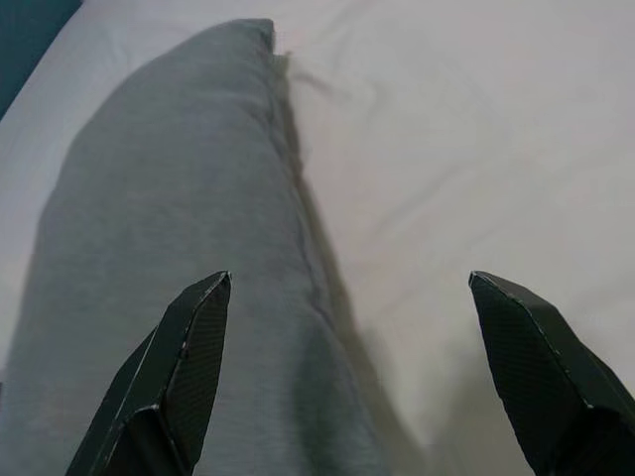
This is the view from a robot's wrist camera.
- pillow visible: Yes
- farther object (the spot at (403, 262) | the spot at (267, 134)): The spot at (267, 134)
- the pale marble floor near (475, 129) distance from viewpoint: Pale marble floor not visible
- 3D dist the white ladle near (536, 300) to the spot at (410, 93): White ladle not visible
